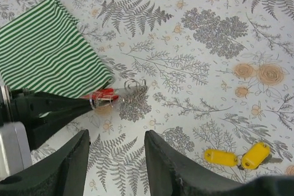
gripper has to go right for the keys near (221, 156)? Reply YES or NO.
YES

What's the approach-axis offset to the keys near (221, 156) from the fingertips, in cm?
Approximately 9.3 centimeters

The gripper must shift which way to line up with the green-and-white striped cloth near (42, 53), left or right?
Left

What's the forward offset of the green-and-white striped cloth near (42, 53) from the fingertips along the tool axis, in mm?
Approximately 321 millimeters

